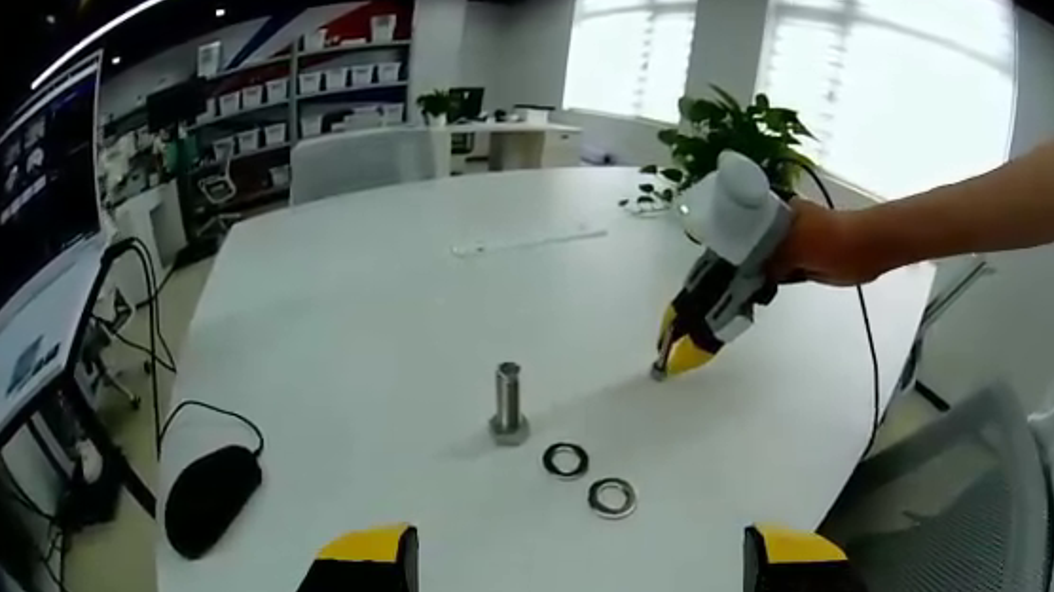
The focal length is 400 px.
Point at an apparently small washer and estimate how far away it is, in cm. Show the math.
Location: (601, 484)
Edge pixels: (588, 499), (636, 499)
Size in pixels = 636 - 588 = 48 px
True size ~ 3.6 cm
Depth = focal length * true size / size in pixels = 400 * 3.6 / 48 = 30.0 cm
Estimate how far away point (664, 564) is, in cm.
24.2
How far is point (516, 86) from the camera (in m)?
4.223
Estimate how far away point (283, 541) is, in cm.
20.8
